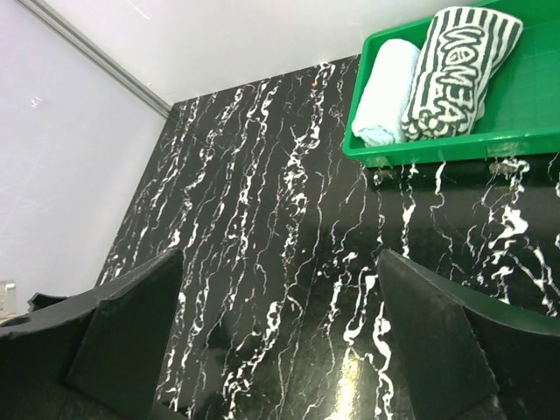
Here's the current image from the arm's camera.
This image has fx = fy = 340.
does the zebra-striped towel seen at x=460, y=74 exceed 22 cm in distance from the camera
yep
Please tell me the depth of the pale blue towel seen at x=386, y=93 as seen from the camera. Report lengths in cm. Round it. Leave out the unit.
50
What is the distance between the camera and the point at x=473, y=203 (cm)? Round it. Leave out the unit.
44
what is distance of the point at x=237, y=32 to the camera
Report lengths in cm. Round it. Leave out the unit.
70
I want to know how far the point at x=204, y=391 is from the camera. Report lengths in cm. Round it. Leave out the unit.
54
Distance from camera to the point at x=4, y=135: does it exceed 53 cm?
yep
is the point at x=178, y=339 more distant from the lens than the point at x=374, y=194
yep
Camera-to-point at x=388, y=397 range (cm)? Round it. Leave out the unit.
40
